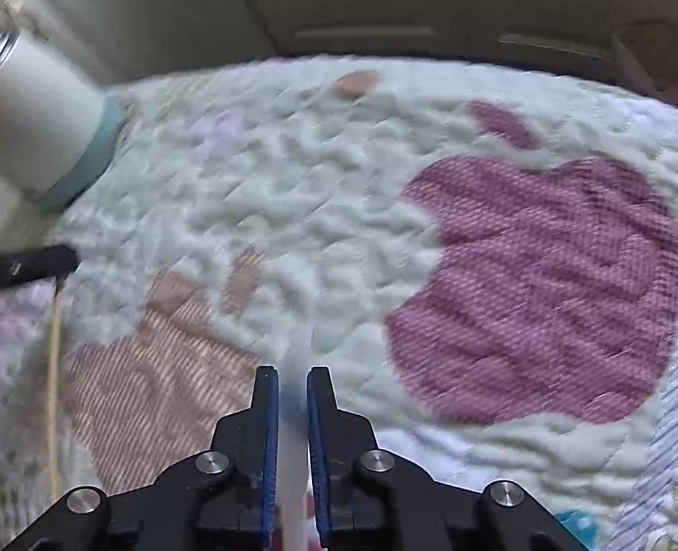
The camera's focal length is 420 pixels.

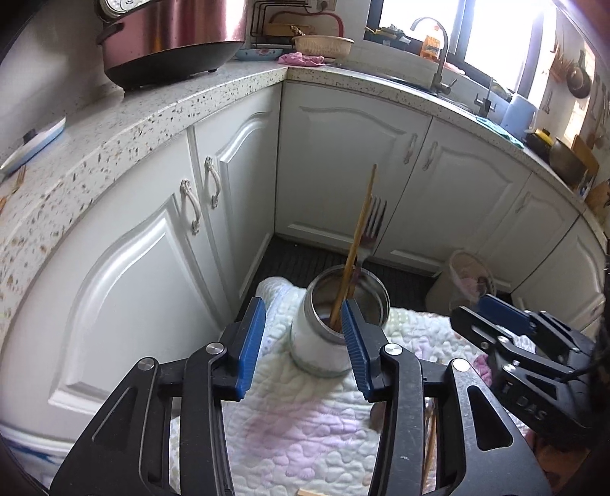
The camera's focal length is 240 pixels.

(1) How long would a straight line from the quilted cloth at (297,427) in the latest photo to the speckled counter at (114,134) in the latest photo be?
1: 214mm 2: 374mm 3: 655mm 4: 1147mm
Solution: 2
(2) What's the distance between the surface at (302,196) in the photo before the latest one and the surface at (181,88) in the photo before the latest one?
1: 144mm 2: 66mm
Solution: 1
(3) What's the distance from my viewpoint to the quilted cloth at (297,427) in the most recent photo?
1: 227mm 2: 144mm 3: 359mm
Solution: 1
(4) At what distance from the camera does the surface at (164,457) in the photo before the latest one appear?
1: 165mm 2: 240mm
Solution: 1
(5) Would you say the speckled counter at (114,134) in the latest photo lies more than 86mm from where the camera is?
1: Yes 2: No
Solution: 1
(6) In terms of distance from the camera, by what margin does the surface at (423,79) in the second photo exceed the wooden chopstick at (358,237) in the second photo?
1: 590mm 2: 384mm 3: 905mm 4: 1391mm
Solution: 1
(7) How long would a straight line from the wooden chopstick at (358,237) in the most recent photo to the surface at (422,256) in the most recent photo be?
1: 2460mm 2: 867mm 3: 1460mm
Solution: 2
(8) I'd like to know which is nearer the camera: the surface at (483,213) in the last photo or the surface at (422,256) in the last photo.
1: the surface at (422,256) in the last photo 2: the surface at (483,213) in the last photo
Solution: 2
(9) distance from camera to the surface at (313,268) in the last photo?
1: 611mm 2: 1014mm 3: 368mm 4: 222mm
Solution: 2
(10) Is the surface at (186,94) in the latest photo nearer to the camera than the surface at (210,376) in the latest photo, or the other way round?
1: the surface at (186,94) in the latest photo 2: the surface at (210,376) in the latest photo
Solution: 2
